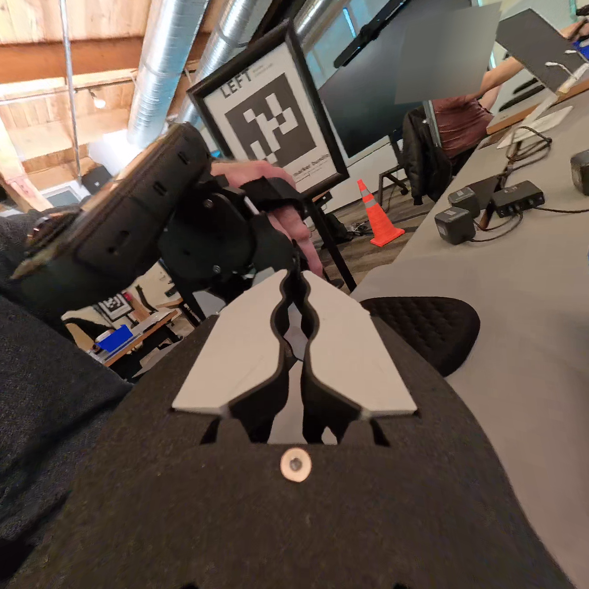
Query: For the orange cone @ (x=379, y=220) and pixel (x=318, y=221), whose distance to the camera is larger?
Result: The orange cone @ (x=379, y=220).
Query: For the seated person @ (x=459, y=124) and the grey table @ (x=493, y=318), whose distance to the camera is larger?
Result: The seated person.
Query: For pixel (x=123, y=371) and pixel (x=106, y=107), whose distance to the camera is larger?
Result: Pixel (x=106, y=107).
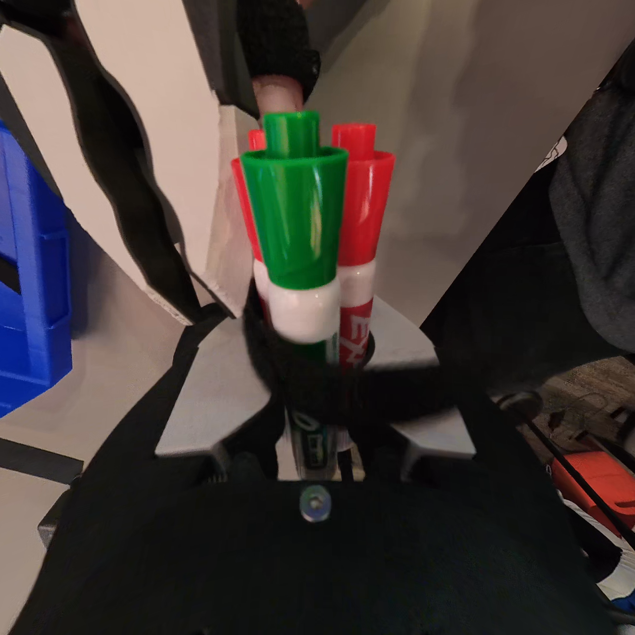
Query: For the black strap @ (x=343, y=385) and the blue bin @ (x=31, y=275), whose distance to the camera is larger?
Result: The blue bin.
Query: For pixel (x=546, y=426) and pixel (x=247, y=497), whose distance to the camera is larger?
Result: Pixel (x=546, y=426).
Query: For pixel (x=213, y=393) and pixel (x=34, y=175), whose distance to the camera is larger?
Result: Pixel (x=34, y=175).
